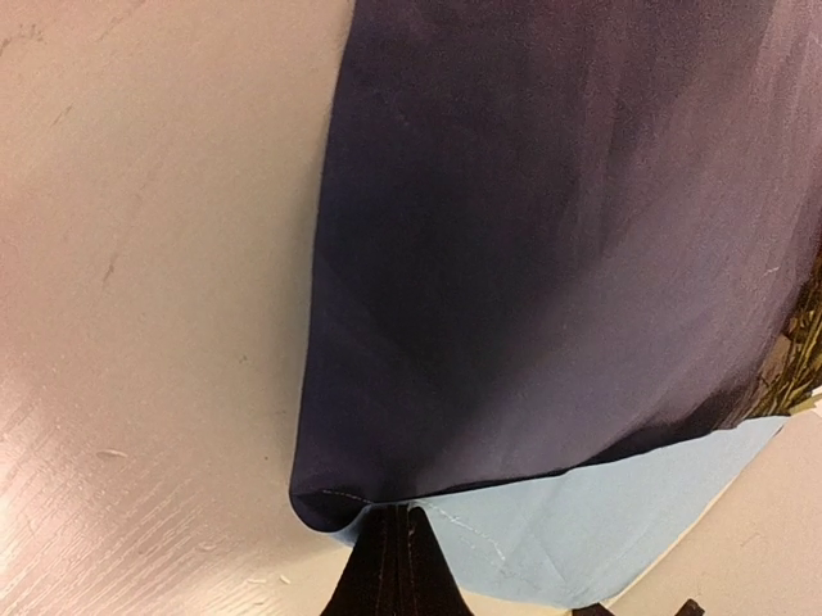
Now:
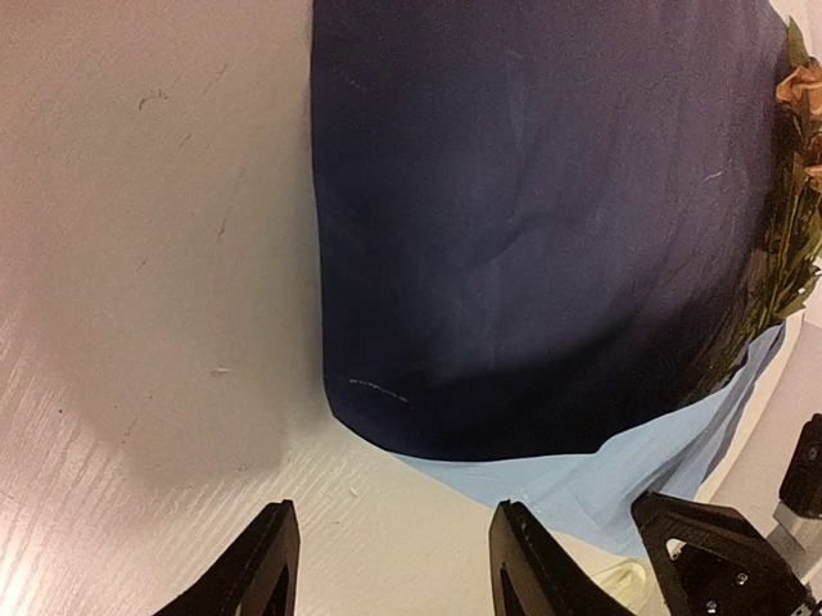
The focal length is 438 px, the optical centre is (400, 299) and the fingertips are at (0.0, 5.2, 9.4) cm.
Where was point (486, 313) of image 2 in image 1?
[505, 427]
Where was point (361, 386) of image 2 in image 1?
[337, 497]
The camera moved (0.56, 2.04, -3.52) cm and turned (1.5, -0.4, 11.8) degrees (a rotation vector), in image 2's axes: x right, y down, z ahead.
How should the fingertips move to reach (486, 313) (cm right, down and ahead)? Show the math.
In image 1: (505, 427)
Lens distortion: small
Without the rotation = (505, 427) rotated by (-1.5, 0.4, -11.8) degrees = (534, 415)
Disparity in y = 415 - 313 = 102 px
Pixels from centre = 415 - 299 = 116 px
Depth = (focal length * move down - pixels from centre * move ahead) / disparity = (438 * 2.04 - 116 * (-3.52)) / 102 = (893.52 - (-408.32)) / 102 = 1301.84 / 102 = 12.8 cm
Right of the camera = (x - centre x) * depth / focal length = (486 - 400) * 12.8 / 438 = 2.5 cm
Down from the camera = (y - centre y) * depth / focal length = (313 - 299) * 12.8 / 438 = 0.4 cm
Offset = (right, down, depth) - fingertips = (2.5, 0.4, 12.8) - (0.0, 5.2, 9.4) = (2.5, -4.8, 3.4) cm
Would the fingertips close on that exact spot? no
